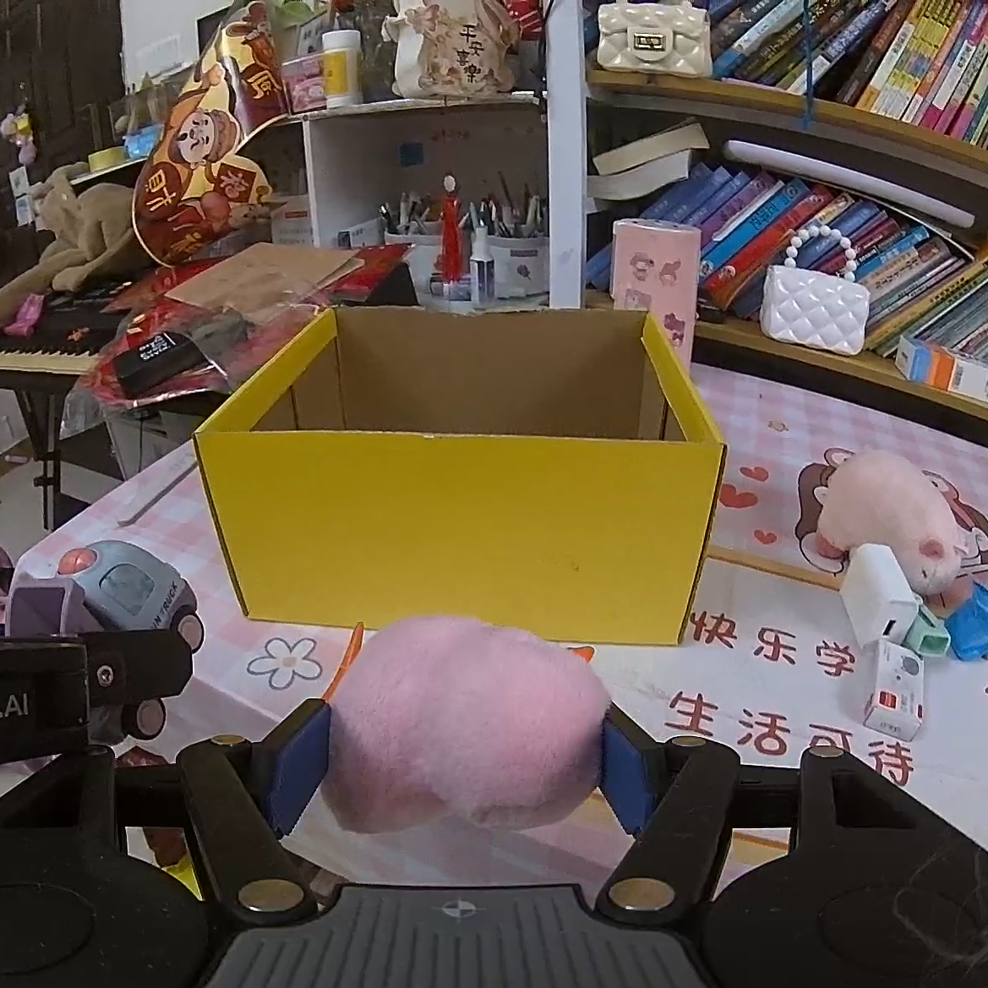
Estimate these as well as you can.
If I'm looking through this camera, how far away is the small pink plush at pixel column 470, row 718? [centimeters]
12.0 centimeters, roughly.
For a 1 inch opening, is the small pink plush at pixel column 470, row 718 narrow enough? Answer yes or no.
No.
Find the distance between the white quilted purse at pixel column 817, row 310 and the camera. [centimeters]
Somewhere near 57.4 centimeters.
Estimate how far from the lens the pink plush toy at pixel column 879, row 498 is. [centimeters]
It's 32.6 centimeters away.
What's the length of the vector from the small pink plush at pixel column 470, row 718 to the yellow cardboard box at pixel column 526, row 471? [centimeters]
I get 16.3 centimeters.
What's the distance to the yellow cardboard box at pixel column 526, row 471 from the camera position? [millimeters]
Its depth is about 265 millimeters.
